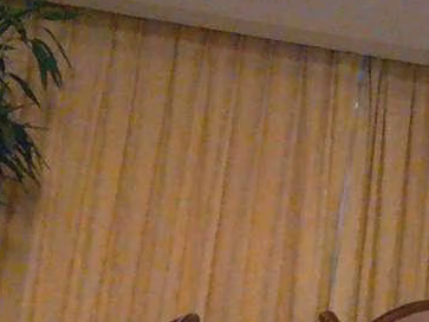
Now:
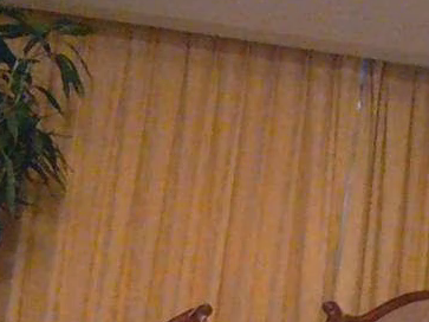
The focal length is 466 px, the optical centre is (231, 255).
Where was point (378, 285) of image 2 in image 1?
[377, 295]
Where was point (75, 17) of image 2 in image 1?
[55, 5]
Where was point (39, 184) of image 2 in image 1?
[13, 181]
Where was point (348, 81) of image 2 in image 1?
[345, 78]
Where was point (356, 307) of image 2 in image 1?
[354, 318]
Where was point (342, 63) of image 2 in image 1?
[339, 59]
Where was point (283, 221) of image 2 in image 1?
[276, 226]
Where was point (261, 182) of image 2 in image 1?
[253, 184]
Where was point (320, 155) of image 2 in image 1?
[316, 156]
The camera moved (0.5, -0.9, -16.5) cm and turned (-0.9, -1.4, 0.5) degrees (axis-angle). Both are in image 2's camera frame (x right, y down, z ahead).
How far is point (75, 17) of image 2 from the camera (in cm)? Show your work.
Same point in image 1: (55, 5)
Lens distortion: small
With the camera's turn undone = (55, 5) rotated by (0.9, 1.4, -0.5) degrees = (64, -1)
Disparity in y = -1 - 17 = -18 px
Pixels from centre = -1 - 255 = -256 px
Depth = (focal length * move down - pixels from centre * move ahead) / disparity = (466 * (-0.9) - (-256) * (-16.5)) / (-18) = (-419.4 - 4224) / (-18) = -4643.4 / (-18) = 258.0 cm
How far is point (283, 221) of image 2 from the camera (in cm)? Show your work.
Same point in image 1: (276, 226)
Lens distortion: small
With the camera's turn undone = (276, 226) rotated by (0.9, 1.4, -0.5) degrees = (287, 218)
Disparity in x = 287 - 283 = 4 px, too small to triangulate
Estimated depth ≈ 260.0 cm
